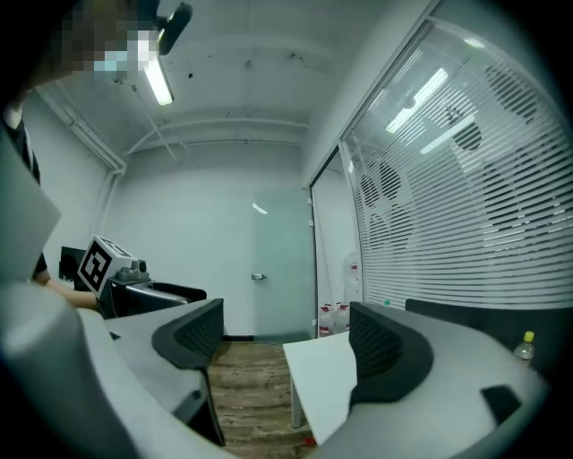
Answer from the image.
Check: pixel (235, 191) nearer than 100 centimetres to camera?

No.

